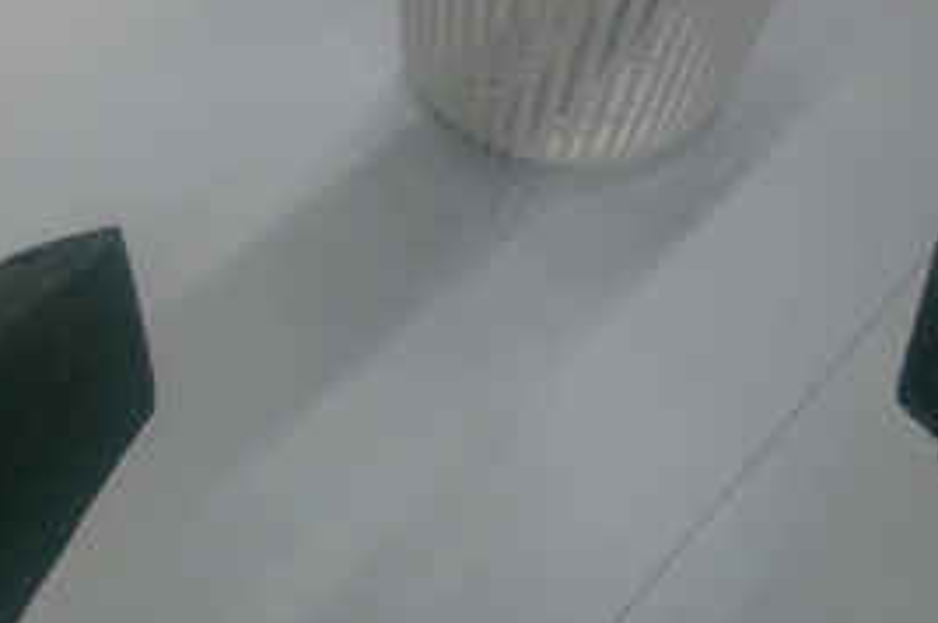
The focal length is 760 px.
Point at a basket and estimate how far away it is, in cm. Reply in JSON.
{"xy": [586, 15], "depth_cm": 18.8}
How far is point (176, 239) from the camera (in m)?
0.222
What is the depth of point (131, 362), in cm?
8.2
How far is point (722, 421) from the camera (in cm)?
21.4
